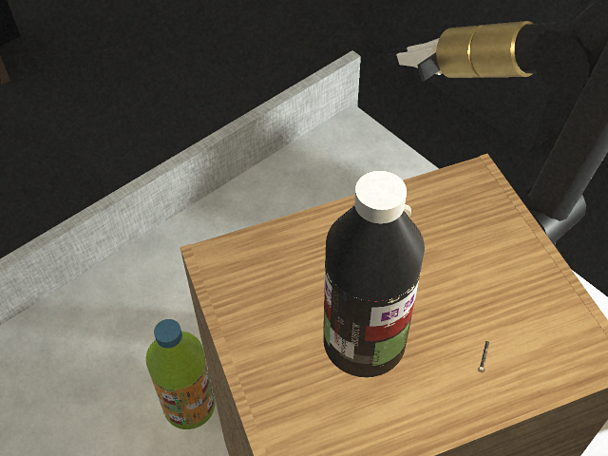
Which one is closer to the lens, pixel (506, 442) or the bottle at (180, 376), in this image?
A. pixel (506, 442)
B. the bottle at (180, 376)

A

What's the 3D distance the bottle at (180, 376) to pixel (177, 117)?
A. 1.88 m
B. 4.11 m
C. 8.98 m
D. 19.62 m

A

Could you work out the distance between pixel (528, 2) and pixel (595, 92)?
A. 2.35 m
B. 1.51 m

B

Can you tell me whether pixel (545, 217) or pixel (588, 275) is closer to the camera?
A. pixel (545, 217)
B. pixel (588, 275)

A

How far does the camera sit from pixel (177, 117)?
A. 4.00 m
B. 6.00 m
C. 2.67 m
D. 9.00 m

C

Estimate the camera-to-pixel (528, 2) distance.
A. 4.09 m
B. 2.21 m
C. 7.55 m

B

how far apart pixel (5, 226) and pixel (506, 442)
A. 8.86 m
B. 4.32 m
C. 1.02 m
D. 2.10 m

D

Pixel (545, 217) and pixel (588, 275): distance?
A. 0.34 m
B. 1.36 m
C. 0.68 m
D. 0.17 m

B

